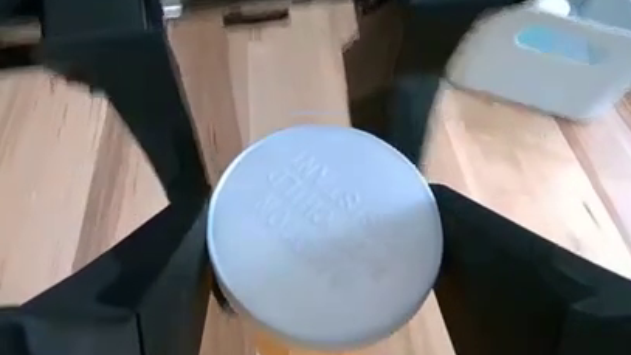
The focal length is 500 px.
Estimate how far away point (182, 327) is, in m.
0.079
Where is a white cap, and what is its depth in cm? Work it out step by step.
Position in the image: (323, 213)
Opposite edges: (208, 237), (441, 237)
Size in pixels = 441 − 208 = 233 px
Physical size ≈ 4.2 cm
Depth = focal length × physical size ÷ size in pixels = 500 × 4.2 ÷ 233 = 9.0 cm
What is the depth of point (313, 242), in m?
0.091
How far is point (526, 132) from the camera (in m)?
0.352
